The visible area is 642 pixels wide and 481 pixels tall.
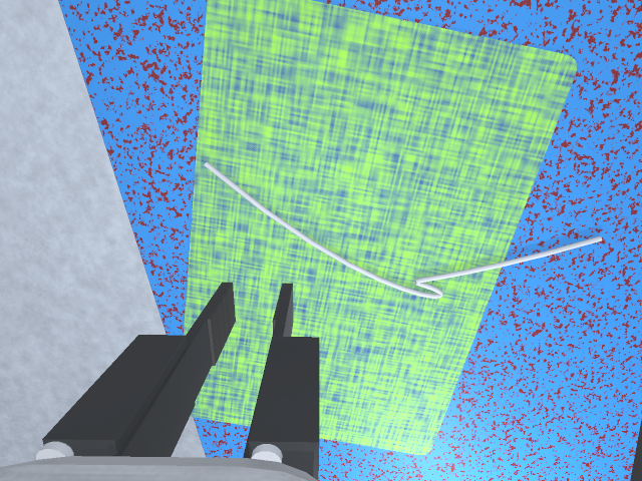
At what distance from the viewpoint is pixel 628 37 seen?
0.318 meters

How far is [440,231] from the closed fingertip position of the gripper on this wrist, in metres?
0.305

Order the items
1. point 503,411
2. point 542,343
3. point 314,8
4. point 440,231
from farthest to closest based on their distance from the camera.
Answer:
point 503,411 → point 542,343 → point 440,231 → point 314,8

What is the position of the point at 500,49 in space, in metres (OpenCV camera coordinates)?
(0.187, -0.199, 0.323)

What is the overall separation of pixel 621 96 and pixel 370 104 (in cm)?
26.9

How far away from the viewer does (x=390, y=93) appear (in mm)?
337

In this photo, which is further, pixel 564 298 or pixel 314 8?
pixel 564 298

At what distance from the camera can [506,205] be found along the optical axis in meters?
0.368

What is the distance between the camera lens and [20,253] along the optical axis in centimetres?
131.4

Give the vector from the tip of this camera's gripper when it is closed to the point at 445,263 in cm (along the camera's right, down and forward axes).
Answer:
(18.4, 0.2, 26.0)

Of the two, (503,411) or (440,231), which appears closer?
(440,231)

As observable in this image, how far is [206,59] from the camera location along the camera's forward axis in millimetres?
332

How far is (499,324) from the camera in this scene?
41.5 cm

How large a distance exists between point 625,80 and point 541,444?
0.501 metres

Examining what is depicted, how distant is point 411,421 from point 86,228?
1.407m

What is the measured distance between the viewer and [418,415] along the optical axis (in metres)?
0.459

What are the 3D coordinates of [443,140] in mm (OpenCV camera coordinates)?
(139, -113, 349)

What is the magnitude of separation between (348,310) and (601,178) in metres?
0.336

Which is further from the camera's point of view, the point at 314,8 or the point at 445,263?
the point at 445,263

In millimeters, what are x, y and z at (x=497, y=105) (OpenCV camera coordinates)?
(192, -147, 338)

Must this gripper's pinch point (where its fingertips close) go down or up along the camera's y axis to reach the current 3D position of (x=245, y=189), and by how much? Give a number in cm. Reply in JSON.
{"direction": "up", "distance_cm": 8.7}

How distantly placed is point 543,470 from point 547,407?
0.124m

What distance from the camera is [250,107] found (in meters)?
0.344

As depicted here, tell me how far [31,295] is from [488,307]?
179.0cm

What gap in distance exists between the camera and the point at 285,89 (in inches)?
13.32

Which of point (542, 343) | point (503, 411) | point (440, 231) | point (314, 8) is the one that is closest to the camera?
point (314, 8)
